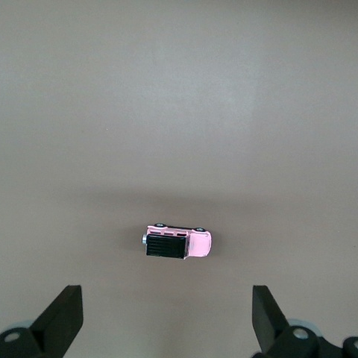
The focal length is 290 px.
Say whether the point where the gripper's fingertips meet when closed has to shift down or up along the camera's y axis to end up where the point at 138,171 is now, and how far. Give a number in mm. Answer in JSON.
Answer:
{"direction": "up", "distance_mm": 78}

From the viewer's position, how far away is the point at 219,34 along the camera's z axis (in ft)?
1.727

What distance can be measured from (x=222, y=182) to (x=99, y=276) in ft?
1.056

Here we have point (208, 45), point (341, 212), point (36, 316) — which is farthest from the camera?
point (36, 316)

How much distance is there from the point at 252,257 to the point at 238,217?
0.087m

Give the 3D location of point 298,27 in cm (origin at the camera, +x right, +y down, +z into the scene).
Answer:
(21.8, -27.6, 51.9)

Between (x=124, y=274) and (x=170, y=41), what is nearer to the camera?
(x=170, y=41)

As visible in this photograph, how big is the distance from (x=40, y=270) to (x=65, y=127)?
0.995ft

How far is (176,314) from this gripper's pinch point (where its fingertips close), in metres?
0.500

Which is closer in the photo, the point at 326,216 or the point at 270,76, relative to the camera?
the point at 270,76

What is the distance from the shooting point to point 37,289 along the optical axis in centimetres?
61.4

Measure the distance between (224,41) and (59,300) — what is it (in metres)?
0.515

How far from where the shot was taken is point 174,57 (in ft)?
1.758

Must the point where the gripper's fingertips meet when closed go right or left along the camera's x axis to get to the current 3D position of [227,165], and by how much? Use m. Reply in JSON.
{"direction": "right", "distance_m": 0.101}

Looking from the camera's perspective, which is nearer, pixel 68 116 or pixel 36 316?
pixel 68 116

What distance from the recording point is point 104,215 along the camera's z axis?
1.920 ft

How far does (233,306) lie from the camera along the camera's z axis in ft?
1.978

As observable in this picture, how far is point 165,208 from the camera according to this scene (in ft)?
1.899

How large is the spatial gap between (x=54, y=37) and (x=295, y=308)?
2.358 feet

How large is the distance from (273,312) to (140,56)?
1.699ft

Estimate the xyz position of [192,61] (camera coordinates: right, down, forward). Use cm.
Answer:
(2.6, -21.7, 53.6)

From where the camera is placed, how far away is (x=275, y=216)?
57.2cm

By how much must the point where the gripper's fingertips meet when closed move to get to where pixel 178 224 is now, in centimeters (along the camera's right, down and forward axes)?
(0.4, 2.7, 41.9)

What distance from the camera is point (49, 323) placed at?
11.6 cm

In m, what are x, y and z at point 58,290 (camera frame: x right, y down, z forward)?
(-0.255, 0.236, 0.612)

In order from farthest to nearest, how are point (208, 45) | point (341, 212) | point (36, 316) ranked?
point (36, 316) → point (341, 212) → point (208, 45)

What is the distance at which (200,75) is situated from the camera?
538 mm
